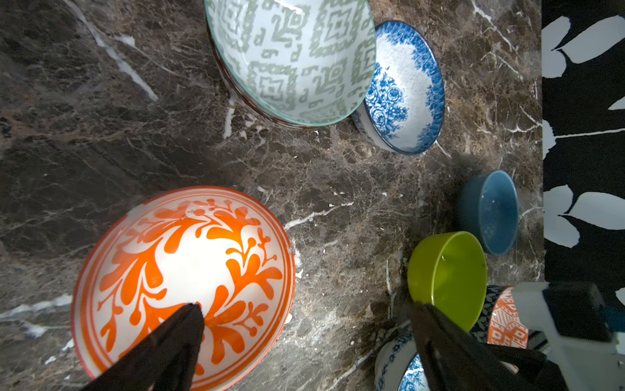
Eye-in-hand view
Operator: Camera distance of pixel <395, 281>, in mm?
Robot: 277 mm from the camera.
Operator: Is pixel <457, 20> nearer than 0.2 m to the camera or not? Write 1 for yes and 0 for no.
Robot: 0
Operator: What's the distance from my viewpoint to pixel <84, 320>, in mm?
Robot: Looks like 104 mm.
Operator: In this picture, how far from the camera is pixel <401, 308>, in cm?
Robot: Pixel <401, 308> sits about 28.1 cm away.
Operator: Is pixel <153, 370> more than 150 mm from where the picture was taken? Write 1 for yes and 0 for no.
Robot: 0
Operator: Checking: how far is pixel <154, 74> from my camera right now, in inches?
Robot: Around 6.5 in.
